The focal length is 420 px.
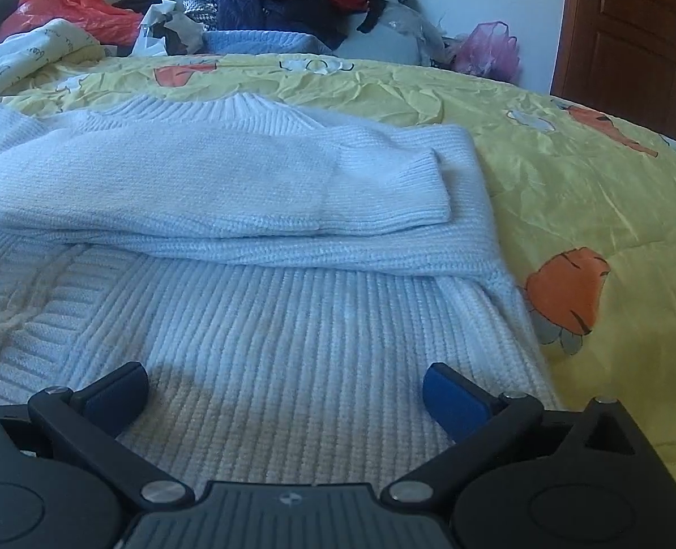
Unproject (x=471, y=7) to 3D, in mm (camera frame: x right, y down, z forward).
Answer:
(714, -1331, 1749)

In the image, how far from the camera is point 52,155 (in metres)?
0.238

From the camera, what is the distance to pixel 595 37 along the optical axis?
5.213ft

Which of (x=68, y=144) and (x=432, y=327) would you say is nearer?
(x=432, y=327)

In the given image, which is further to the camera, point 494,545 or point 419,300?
point 419,300

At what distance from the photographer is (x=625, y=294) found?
195 mm

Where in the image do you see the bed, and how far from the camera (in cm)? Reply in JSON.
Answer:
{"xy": [605, 186], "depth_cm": 30.5}

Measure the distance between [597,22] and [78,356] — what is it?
2378 millimetres

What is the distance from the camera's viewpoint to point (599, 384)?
0.489ft

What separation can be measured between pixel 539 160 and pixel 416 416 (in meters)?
0.281

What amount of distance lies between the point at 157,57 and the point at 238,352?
670 millimetres

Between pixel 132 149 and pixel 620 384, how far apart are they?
30.6 centimetres

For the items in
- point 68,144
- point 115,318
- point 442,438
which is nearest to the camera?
point 442,438

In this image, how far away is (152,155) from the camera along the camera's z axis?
0.241 m

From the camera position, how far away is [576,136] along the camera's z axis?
0.404 meters

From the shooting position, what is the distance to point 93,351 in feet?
0.457

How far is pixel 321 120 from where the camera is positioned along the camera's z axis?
1.063 ft

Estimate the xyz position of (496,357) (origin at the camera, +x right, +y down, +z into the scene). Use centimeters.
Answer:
(5.8, 3.0, 14.4)
